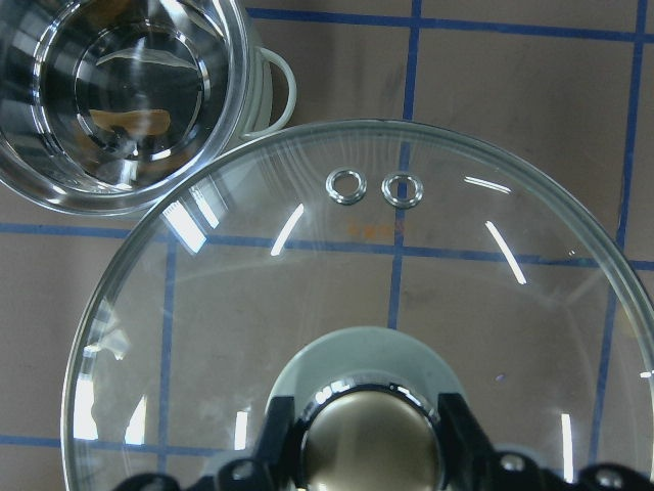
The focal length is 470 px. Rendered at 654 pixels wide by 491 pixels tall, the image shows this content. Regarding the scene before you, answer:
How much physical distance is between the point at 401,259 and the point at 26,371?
43.2cm

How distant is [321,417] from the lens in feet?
0.432

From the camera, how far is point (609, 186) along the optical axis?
1.637ft

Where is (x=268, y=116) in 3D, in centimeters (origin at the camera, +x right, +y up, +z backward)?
(-5.8, 11.3, -42.4)

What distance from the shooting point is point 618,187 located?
499mm

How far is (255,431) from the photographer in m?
0.224

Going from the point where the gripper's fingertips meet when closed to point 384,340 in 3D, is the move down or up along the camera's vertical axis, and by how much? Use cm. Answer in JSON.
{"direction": "up", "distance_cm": 2.7}

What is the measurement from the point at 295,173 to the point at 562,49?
16.06 inches

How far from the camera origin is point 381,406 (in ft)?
0.433

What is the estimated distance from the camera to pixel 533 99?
0.493 metres

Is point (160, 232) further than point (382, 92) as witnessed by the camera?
No

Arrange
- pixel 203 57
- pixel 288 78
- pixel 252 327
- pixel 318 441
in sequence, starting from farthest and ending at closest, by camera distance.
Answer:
pixel 203 57 > pixel 288 78 > pixel 252 327 > pixel 318 441

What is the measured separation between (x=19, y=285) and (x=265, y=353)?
0.409 metres

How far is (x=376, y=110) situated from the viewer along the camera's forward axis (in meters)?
0.494

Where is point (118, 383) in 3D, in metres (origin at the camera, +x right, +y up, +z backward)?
(-0.096, -0.063, -0.210)

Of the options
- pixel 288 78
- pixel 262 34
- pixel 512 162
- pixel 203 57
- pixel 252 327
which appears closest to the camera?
pixel 512 162

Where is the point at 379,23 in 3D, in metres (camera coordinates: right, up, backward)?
(0.048, 0.226, -0.487)

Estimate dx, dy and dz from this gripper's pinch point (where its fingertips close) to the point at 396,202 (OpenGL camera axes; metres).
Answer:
(0.020, 0.080, -0.072)

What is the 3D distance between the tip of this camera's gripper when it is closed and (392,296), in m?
0.291

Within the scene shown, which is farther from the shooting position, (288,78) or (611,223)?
(611,223)

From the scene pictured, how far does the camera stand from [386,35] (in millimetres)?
488

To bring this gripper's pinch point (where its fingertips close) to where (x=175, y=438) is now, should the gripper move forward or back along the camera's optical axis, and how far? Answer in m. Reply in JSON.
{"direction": "forward", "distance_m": 0.063}

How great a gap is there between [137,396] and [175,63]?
33.0cm

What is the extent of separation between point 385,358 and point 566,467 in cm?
22.7

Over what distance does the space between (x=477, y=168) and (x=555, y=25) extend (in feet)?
1.235

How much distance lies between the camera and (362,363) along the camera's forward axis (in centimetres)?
15.1
